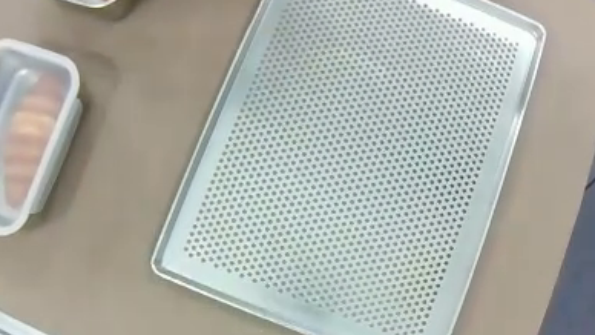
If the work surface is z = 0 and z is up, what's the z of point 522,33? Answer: It's 0.0 centimetres up.
